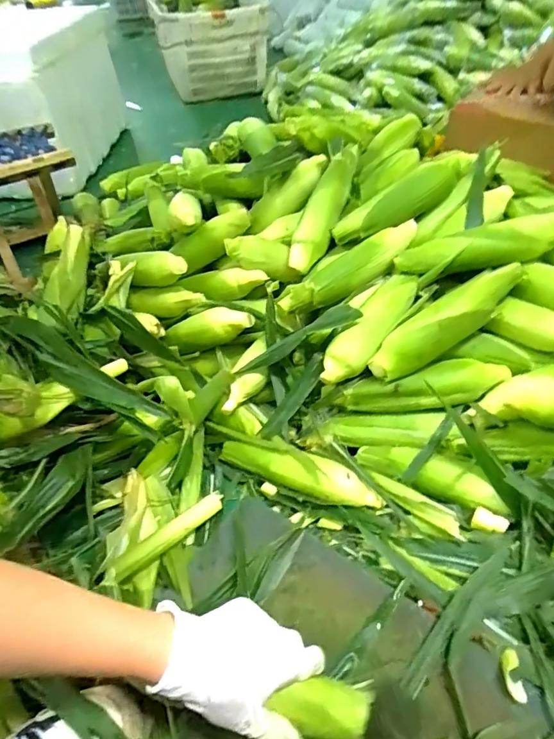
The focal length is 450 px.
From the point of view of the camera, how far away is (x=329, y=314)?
1.965 ft

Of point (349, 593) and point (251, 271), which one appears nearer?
point (349, 593)

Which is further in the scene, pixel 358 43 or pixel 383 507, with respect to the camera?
pixel 358 43

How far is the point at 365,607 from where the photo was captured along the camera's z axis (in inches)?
19.02

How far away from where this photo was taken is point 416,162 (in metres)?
0.776

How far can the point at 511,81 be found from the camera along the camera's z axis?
1.134 meters

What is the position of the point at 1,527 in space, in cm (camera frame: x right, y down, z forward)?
(-29.4, 16.9, 47.7)

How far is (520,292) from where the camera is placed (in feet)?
1.969

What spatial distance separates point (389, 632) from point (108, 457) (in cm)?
41.7

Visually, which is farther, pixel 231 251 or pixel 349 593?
pixel 231 251

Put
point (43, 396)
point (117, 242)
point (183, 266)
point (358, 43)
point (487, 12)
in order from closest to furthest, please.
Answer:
point (43, 396)
point (183, 266)
point (117, 242)
point (487, 12)
point (358, 43)

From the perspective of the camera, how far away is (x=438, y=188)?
71.4 centimetres

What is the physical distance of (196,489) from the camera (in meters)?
0.612

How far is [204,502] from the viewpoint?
1.889 feet

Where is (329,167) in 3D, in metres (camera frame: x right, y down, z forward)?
(0.088, -0.335, 0.740)

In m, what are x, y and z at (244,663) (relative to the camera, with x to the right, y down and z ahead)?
(-0.026, 0.232, 0.352)

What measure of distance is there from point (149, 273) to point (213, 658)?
560 mm

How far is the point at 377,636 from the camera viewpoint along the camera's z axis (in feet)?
1.533

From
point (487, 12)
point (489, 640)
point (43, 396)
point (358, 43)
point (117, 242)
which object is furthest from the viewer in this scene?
point (358, 43)

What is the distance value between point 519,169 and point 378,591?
0.713 m

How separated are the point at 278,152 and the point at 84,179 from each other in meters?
0.870

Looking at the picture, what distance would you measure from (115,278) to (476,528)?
24.66 inches

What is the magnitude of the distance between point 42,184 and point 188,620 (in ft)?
2.681
